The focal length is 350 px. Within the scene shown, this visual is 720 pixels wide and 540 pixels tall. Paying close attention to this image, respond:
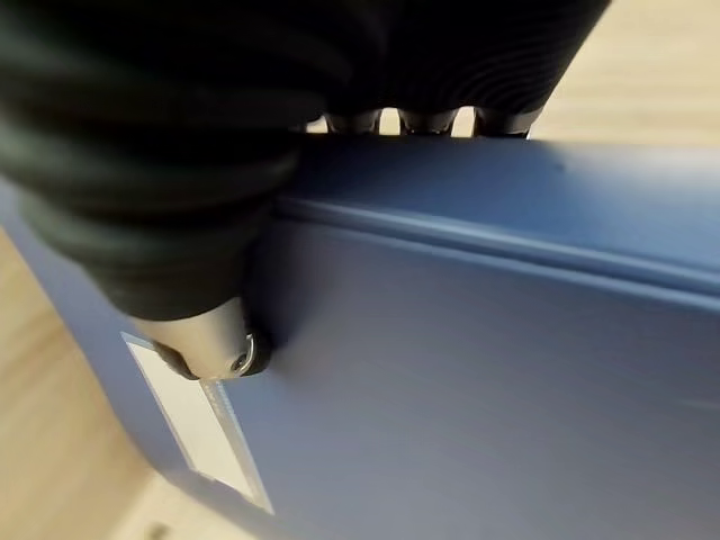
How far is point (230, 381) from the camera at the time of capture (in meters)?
0.125

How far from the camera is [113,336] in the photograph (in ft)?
0.480

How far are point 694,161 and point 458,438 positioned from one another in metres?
0.077

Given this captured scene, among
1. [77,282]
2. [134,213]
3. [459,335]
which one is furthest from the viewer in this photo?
[77,282]

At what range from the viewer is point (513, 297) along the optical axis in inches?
2.65

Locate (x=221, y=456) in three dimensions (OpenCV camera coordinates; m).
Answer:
(-0.056, 0.079, 0.165)

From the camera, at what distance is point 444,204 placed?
0.227 feet

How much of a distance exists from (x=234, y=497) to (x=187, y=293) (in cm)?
16.1

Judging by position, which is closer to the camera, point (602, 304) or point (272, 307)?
point (602, 304)

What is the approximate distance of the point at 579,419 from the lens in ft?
0.243

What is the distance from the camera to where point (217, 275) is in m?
0.072

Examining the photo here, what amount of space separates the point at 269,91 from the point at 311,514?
6.63 inches

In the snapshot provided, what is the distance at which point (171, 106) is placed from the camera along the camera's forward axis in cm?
4.7

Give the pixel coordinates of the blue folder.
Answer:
(471, 371)

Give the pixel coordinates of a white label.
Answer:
[196, 423]

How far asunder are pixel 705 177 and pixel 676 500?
0.066 meters

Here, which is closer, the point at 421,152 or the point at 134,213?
the point at 134,213

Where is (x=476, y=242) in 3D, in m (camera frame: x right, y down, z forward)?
(0.024, -0.008, 0.065)

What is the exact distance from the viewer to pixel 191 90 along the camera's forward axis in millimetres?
46
